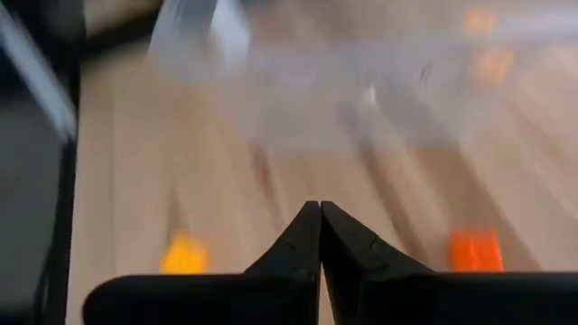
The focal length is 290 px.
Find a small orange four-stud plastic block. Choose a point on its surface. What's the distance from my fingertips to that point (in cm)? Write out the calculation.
Where the fingertips would meet: at (322, 212), depth: about 10.9 cm
Small orange four-stud plastic block: at (476, 255), depth: about 21.6 cm
Forward = object depth - fingertip depth = 21.6 - 10.9 = 10.7 cm
Right of the fingertips: about 12.4 cm
Down from the fingertips: about 5.1 cm
Distance = sqrt(forward^2 + right^2 + down^2) = sqrt(10.7^2 + 12.4^2 + 5.1^2) = 17.2 cm
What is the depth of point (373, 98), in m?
0.315
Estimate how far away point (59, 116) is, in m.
0.378
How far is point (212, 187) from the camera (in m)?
0.308
